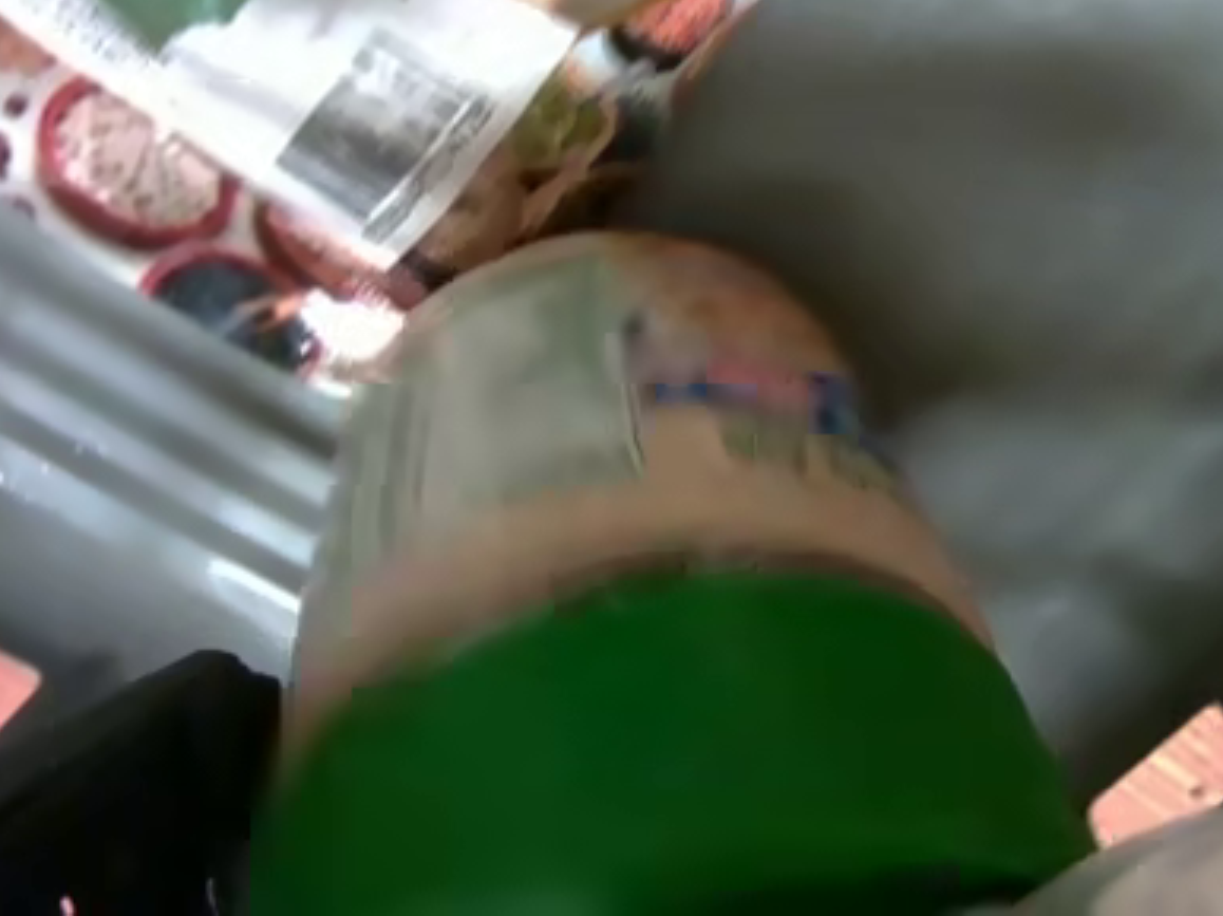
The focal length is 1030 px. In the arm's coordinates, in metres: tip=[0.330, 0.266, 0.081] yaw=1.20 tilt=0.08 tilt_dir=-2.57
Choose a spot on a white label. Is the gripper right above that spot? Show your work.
White label: pixel (353, 93)
Going straight down, the gripper lands at: (783, 418)
Offset right in the picture ≈ -0.044 m
Offset up in the picture ≈ 0.050 m
Picture right, in the arm's axes = (cos(yaw), sin(yaw)) = (cos(1.20), sin(1.20)) = (0.362, 0.932)
Picture up, in the arm's axes = (-sin(yaw), cos(yaw)) = (-0.932, 0.362)
Move = offset right × picture right + offset up × picture up = -0.044 × (0.362, 0.932) + 0.050 × (-0.932, 0.362) = (-0.063, -0.023) m
Target = tip + move = (0.330, 0.266) + (-0.063, -0.023) = (0.267, 0.243) m
Distance to move = √((-0.063)² + (-0.023)²) = 0.067 m
Lined up (within 0.02 m)? 0.067 ≥ 0.02, so no
